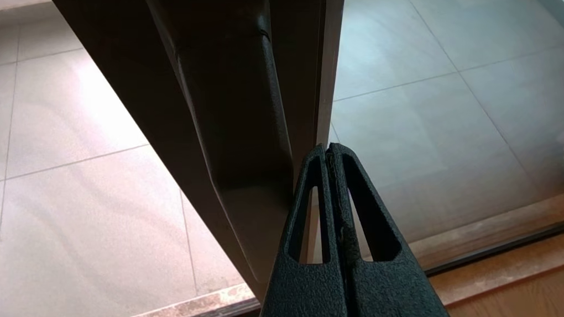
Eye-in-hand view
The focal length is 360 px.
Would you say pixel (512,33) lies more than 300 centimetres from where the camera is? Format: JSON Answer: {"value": false}
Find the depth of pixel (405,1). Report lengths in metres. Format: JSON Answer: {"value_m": 1.829}
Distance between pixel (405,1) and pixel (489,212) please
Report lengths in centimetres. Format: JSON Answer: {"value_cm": 116.9}
